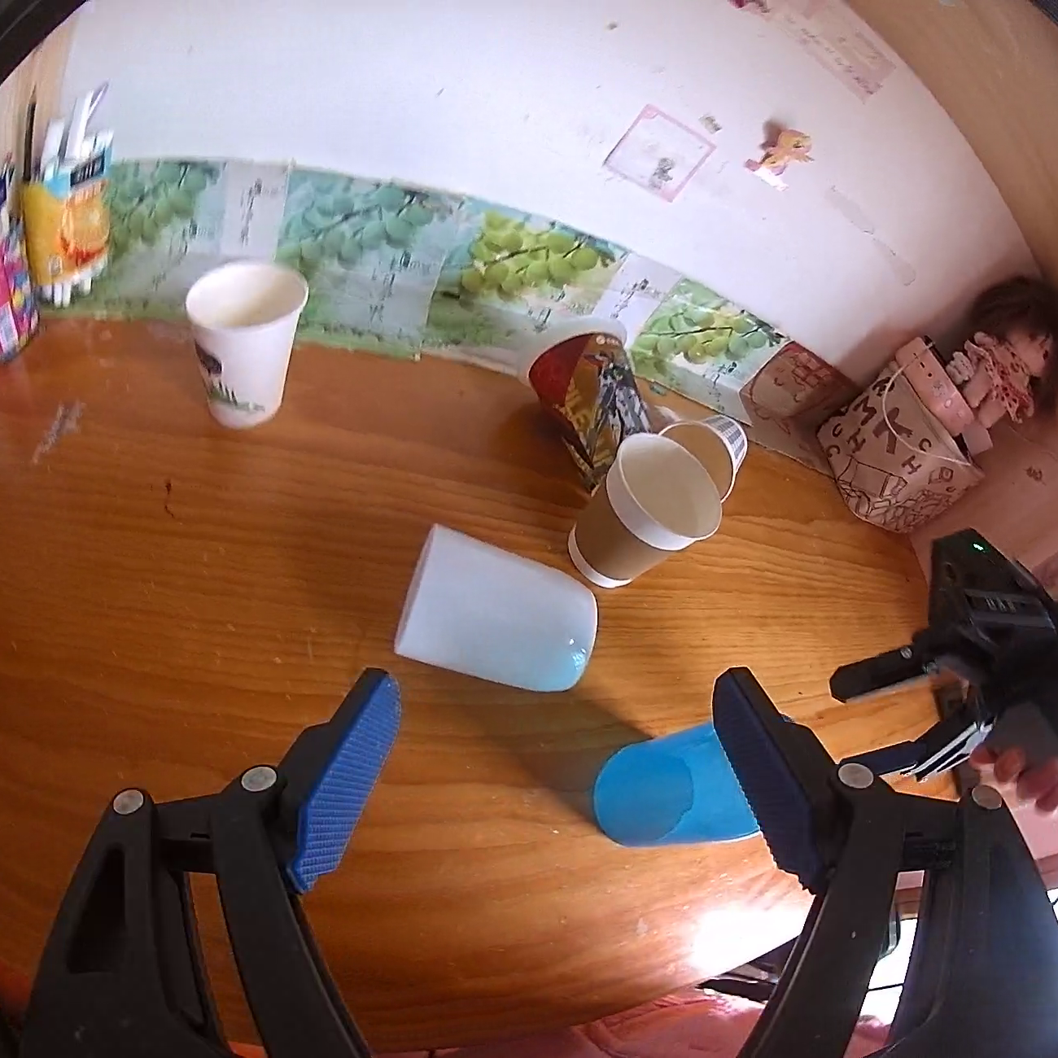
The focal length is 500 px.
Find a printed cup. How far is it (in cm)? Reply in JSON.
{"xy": [592, 400], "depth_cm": 32.5}
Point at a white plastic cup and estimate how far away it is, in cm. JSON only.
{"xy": [497, 620], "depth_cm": 22.2}
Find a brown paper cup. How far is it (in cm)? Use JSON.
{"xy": [649, 508], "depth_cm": 25.7}
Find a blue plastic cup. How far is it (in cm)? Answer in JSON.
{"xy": [664, 788], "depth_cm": 20.4}
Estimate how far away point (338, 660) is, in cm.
22.9
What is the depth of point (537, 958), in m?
0.188
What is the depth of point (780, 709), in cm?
34.0
